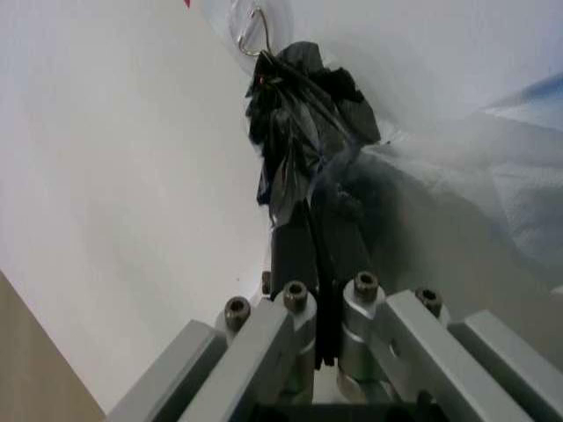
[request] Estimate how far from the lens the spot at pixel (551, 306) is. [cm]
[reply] 12.1
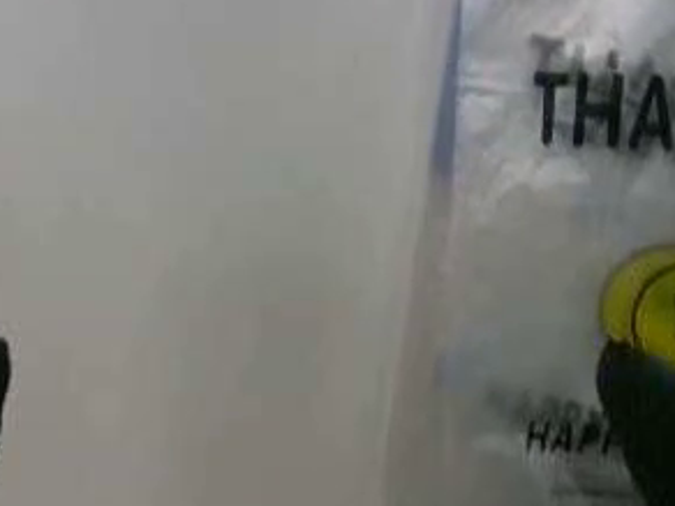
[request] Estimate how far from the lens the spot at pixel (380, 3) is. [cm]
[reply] 44.9
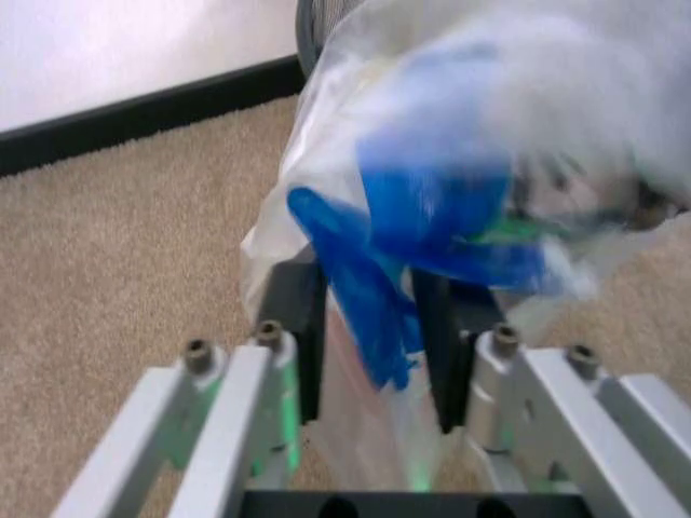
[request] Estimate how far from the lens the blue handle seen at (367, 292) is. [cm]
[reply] 12.4
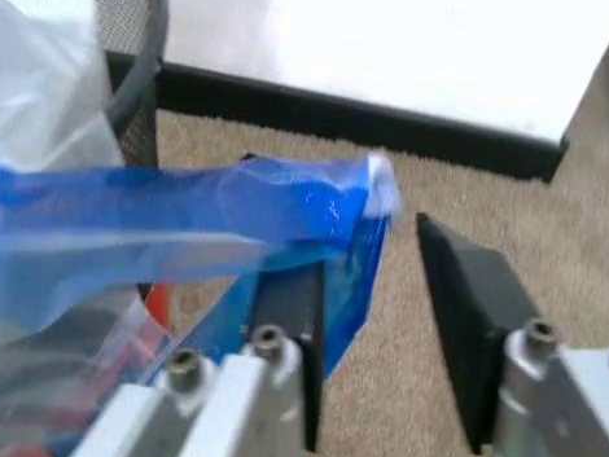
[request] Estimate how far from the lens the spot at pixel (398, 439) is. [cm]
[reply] 35.9
